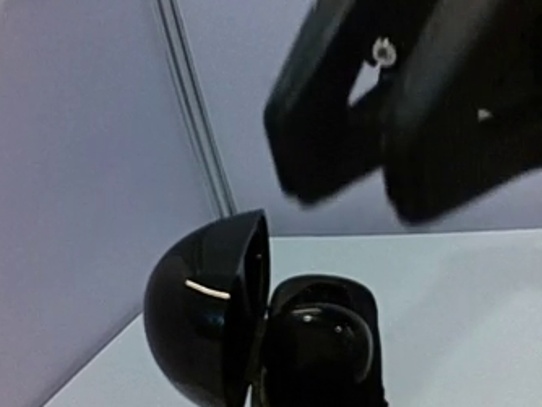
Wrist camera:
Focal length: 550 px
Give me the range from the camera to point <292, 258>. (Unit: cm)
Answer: Approximately 86.1 centimeters.
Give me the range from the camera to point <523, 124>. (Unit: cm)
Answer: Approximately 9.2 centimeters.
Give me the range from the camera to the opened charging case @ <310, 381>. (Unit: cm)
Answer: Approximately 7.9 centimeters.
